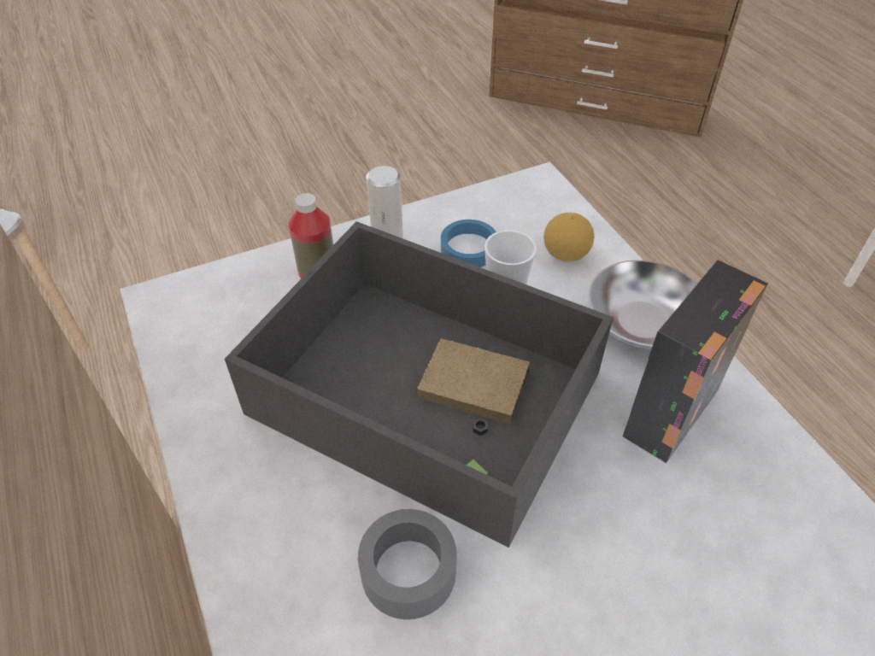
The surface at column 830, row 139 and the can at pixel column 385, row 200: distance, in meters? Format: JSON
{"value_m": 2.254}
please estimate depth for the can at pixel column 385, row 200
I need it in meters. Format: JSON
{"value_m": 1.146}
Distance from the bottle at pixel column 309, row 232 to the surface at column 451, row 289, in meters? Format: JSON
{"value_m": 0.229}
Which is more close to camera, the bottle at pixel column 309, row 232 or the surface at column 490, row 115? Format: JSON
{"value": "bottle at pixel column 309, row 232"}
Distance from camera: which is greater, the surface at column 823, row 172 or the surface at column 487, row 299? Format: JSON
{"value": "surface at column 823, row 172"}
